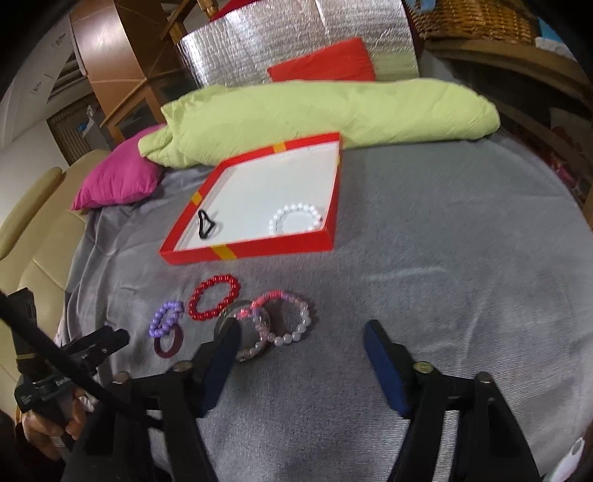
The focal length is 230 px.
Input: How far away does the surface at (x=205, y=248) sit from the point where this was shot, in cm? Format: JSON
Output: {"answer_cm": 26.6}
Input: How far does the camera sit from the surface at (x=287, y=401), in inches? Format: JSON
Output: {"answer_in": 6.0}
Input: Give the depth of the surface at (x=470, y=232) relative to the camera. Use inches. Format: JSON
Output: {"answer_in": 7.6}
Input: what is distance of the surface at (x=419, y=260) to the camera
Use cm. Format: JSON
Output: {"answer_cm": 19.3}
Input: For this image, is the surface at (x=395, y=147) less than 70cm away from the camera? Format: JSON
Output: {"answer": true}
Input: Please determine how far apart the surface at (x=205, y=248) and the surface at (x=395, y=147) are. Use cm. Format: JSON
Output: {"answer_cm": 35.4}
